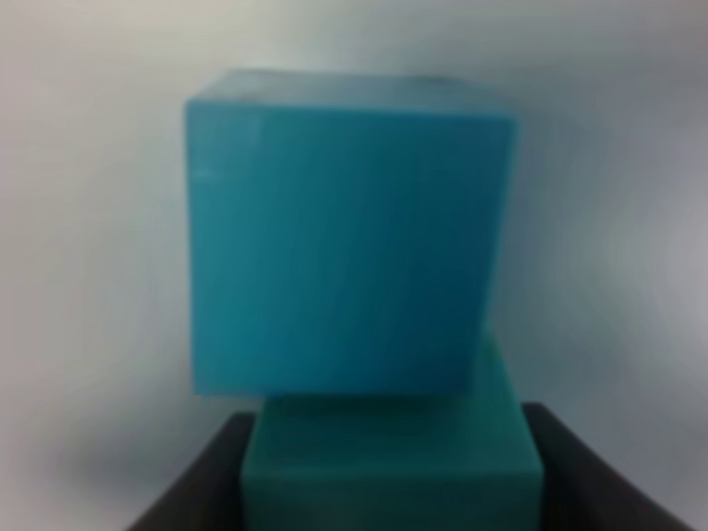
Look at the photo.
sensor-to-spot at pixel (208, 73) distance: 11.7cm.
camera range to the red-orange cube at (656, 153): Not in this picture.
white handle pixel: White handle not visible.
